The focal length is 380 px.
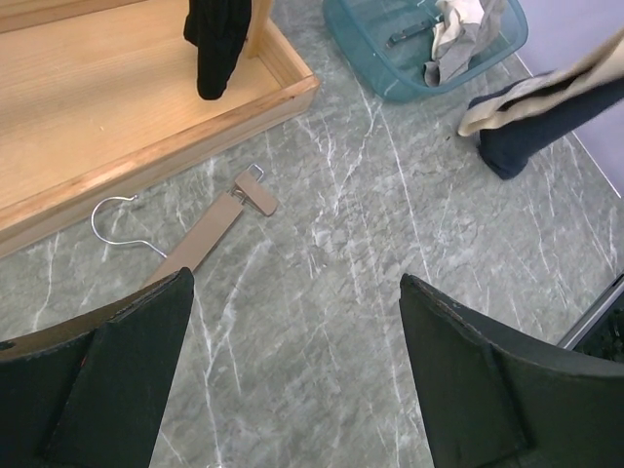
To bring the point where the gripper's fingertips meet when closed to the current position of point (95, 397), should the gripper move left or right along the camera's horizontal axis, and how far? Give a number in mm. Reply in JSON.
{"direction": "left", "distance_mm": 42}

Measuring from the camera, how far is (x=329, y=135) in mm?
510

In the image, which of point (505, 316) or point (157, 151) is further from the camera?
point (505, 316)

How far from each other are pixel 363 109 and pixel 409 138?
0.081 metres

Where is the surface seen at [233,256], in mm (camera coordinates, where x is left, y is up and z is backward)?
(83, -22, -412)

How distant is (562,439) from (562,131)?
0.561 m

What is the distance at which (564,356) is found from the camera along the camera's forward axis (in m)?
0.073

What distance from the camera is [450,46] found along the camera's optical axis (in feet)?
1.942

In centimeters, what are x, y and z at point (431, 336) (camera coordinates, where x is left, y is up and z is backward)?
(-3.5, -2.9, -11.1)

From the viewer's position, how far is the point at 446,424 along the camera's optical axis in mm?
99

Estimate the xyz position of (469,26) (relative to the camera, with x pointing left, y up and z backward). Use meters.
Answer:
(-0.244, 0.322, -0.581)

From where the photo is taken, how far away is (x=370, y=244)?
0.476 m

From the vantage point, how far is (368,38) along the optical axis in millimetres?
485

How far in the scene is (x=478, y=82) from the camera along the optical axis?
659mm

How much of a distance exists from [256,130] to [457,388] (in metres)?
0.414

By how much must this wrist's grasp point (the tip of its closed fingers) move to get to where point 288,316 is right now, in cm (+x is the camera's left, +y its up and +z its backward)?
(1.8, -6.8, -26.2)

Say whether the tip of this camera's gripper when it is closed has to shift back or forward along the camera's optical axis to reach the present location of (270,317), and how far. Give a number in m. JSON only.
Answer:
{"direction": "forward", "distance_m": 0.255}

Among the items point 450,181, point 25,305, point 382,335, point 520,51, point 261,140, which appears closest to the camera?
point 25,305

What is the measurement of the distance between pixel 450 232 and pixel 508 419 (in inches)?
19.12

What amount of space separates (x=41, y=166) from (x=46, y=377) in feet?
1.260

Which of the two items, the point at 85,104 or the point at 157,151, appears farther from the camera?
the point at 85,104

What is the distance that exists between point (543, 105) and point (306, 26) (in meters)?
0.346

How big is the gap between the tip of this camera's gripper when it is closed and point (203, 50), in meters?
0.248

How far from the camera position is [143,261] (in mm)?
379

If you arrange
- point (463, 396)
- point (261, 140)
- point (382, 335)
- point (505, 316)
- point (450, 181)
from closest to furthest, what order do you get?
point (463, 396) < point (382, 335) < point (261, 140) < point (505, 316) < point (450, 181)

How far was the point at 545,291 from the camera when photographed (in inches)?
21.64

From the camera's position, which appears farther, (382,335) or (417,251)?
(417,251)
